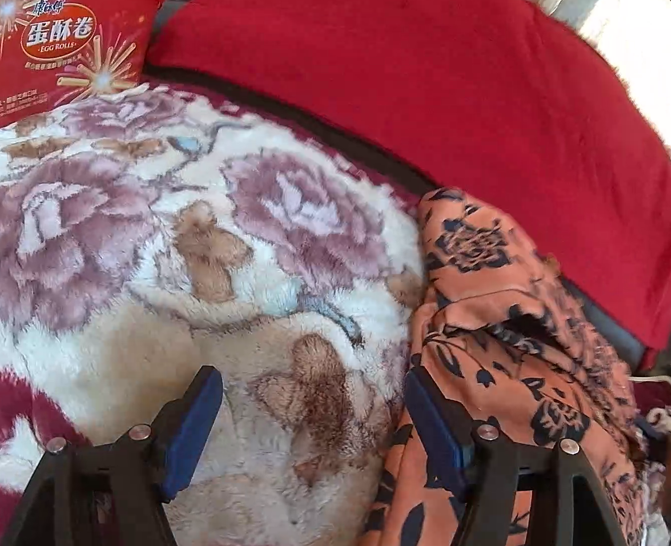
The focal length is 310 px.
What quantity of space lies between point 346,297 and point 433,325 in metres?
0.062

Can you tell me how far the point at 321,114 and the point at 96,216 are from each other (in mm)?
317

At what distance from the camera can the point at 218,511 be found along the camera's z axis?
0.081 metres

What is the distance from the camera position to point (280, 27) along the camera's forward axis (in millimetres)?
331

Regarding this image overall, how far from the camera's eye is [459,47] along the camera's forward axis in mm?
349

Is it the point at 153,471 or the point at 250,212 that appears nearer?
the point at 153,471

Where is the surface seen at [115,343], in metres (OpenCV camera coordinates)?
(-0.084, 0.026, 0.094)

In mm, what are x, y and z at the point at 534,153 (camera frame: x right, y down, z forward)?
(302, -181, 371)

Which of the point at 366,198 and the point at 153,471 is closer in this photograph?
the point at 153,471

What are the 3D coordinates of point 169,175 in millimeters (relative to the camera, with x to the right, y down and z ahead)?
(-103, -63, 168)

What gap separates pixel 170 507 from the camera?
7.2 cm

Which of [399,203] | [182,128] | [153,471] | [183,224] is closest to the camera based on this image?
[153,471]

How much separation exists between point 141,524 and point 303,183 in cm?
22.9

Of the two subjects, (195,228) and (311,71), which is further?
(311,71)

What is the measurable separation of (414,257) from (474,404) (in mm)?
138

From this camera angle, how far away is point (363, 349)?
0.170 metres

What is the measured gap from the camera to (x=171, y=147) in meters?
0.192

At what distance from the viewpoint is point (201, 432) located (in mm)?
80

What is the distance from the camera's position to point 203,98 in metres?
0.300

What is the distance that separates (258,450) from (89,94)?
391 mm

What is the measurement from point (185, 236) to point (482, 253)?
20.8cm

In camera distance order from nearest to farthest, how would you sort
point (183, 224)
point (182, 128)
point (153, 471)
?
point (153, 471), point (183, 224), point (182, 128)

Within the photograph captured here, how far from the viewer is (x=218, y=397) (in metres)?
0.098
